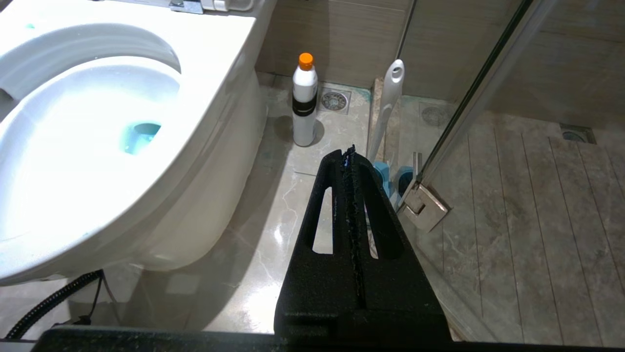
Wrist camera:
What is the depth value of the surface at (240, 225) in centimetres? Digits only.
76.8
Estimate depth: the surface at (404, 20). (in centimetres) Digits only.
80.9
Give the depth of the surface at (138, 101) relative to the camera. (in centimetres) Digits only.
59.8
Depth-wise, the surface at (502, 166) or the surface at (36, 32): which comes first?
surface at (502, 166)
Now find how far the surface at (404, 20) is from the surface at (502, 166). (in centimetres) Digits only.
62.3
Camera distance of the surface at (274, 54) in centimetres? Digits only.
97.5
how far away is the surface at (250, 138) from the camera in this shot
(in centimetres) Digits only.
83.2
